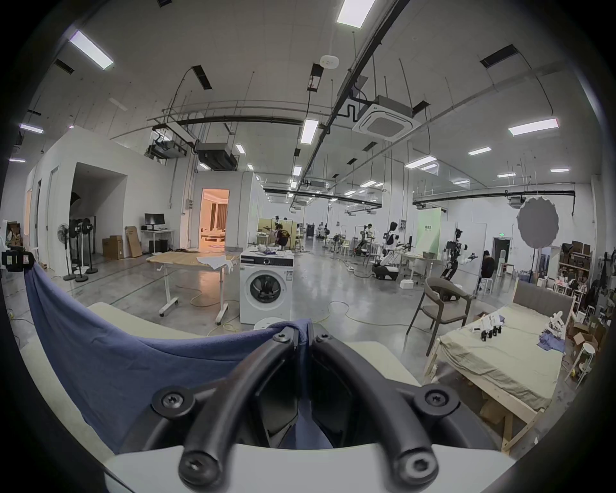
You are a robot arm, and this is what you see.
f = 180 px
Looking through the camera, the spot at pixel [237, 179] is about 249.0 inches away.
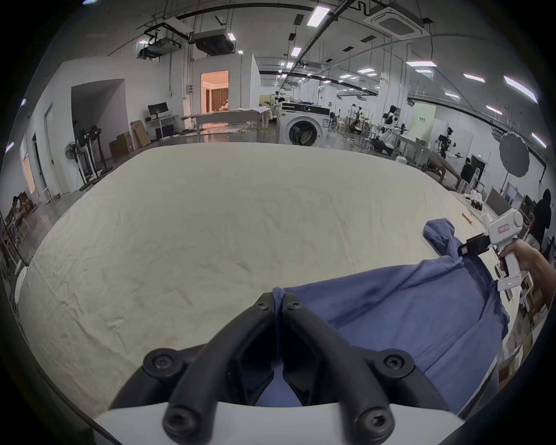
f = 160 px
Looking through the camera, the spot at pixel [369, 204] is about 15.9 inches away.
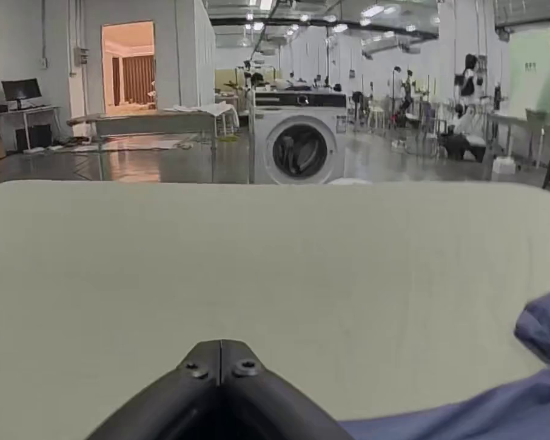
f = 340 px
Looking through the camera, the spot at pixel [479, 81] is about 167.5 inches away.
